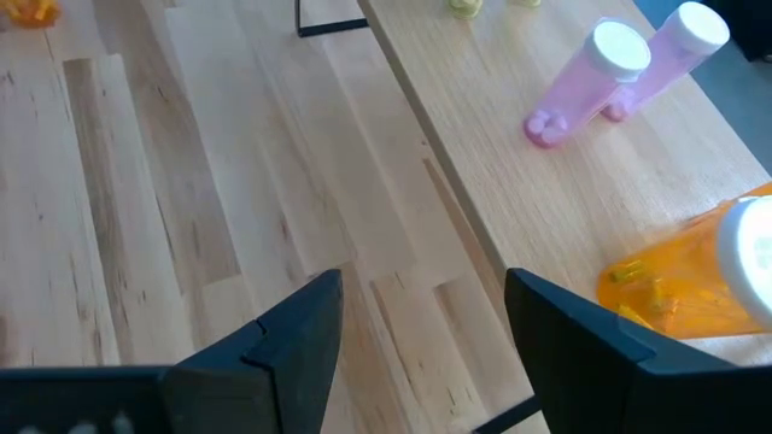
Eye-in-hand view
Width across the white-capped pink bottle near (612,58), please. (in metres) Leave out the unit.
0.025
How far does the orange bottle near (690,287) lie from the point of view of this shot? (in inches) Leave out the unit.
6.0
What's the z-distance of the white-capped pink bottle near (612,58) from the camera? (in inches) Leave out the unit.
6.1
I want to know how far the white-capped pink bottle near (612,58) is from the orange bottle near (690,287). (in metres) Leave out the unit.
0.095
